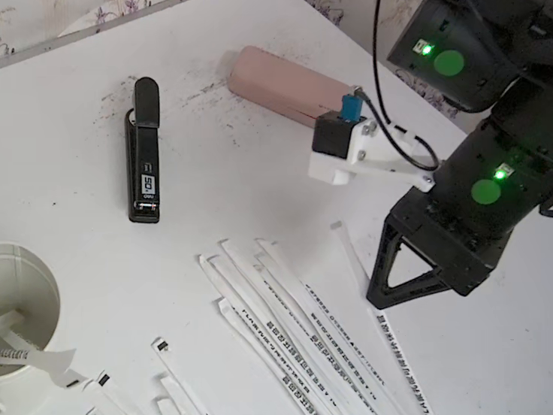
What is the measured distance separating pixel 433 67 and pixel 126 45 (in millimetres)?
453

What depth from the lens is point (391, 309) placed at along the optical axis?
57.3 centimetres

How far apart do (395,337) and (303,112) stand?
27.8cm

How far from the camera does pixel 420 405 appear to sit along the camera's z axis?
52.2 cm

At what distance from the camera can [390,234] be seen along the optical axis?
402 millimetres

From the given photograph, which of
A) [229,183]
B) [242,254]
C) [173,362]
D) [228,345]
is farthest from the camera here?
[229,183]

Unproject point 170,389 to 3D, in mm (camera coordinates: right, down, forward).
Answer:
(-93, 147, 425)

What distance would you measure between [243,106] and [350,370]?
330 mm

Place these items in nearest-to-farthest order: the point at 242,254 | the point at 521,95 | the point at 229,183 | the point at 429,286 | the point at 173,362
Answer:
1. the point at 521,95
2. the point at 429,286
3. the point at 173,362
4. the point at 242,254
5. the point at 229,183

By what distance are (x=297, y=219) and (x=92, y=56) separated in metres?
0.325

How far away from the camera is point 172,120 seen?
2.005 ft

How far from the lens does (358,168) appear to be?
40.0cm

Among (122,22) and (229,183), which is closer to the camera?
(229,183)

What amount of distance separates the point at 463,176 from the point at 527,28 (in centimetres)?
8.9

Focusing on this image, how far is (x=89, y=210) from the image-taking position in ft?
1.634

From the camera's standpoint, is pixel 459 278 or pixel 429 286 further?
pixel 429 286

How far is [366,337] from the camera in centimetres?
54.1

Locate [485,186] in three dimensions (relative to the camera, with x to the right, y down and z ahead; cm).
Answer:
(12.2, -1.1, 35.6)

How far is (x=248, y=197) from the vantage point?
23.10 inches

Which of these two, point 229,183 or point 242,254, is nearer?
point 242,254

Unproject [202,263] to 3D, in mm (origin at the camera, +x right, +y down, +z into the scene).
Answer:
(-78, 54, 514)

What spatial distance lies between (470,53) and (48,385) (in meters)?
0.373

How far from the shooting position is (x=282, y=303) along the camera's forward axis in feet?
1.706
